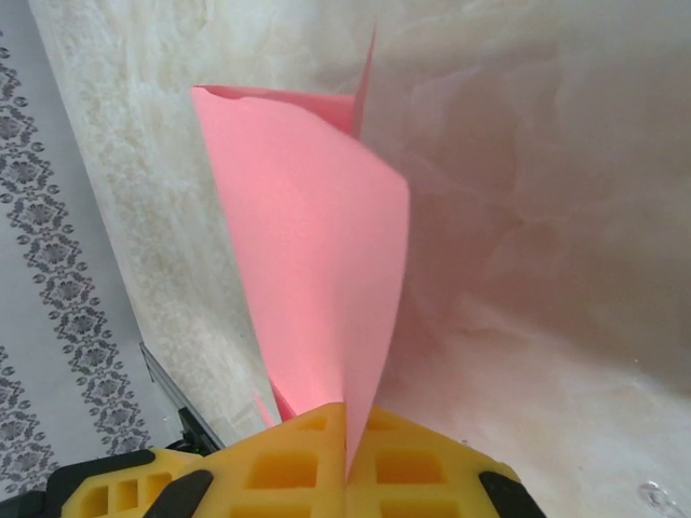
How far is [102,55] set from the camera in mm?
322

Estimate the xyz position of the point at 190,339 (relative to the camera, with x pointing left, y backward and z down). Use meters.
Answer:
(0.143, -0.390, 0.070)

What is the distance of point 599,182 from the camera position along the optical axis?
80 mm

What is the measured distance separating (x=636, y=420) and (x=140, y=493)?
0.561ft

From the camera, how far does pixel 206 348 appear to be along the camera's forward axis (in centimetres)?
35.4

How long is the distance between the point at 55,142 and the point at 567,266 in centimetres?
67.9

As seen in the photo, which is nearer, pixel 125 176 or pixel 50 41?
pixel 125 176

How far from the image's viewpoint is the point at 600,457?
9.8cm

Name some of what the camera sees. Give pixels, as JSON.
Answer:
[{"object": "paper", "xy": [324, 270]}]

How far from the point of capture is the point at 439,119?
103mm

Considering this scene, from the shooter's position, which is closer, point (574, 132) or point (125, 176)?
point (574, 132)

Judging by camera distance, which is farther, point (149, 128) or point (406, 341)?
point (149, 128)

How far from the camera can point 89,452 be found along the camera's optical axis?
0.683m

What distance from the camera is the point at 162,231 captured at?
347 mm

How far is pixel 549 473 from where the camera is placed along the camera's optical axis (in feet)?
0.367

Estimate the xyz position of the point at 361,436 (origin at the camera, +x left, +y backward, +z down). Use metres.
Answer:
(-0.003, -0.073, 0.030)

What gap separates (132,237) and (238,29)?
358 millimetres

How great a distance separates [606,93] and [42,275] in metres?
0.714
